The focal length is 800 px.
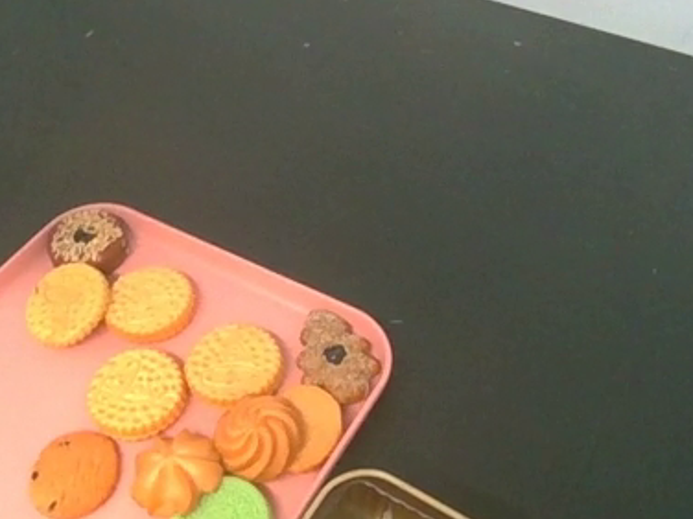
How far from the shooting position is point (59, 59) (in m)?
0.595

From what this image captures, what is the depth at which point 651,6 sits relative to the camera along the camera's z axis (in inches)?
23.17

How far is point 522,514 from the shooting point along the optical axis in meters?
0.352

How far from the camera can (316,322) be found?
40.6 centimetres

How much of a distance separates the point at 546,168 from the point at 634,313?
11.6 cm

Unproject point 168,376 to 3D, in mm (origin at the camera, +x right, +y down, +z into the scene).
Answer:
(-87, 57, 385)

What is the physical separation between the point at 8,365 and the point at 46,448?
61 millimetres

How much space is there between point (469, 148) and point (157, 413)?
0.857 ft

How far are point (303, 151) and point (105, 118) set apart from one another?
5.68 inches

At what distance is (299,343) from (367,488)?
118mm

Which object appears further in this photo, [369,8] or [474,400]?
[369,8]

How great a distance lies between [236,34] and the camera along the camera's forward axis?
2.009ft

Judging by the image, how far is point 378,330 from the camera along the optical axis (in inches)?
15.87

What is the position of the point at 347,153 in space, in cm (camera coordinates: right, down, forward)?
(0.0, -6.8, 51.2)

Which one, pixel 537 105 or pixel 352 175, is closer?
pixel 352 175

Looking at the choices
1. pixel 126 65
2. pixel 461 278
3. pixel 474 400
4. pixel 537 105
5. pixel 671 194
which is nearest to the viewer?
pixel 474 400

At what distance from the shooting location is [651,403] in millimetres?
387

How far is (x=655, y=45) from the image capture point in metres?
0.607

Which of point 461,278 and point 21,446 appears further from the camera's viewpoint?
point 461,278

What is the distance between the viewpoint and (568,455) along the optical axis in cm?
36.9

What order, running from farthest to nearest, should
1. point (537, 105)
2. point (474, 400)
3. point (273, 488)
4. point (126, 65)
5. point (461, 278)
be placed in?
1. point (126, 65)
2. point (537, 105)
3. point (461, 278)
4. point (474, 400)
5. point (273, 488)

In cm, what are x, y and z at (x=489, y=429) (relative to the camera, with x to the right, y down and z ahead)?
(6.6, 8.0, 37.8)

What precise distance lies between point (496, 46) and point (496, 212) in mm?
173
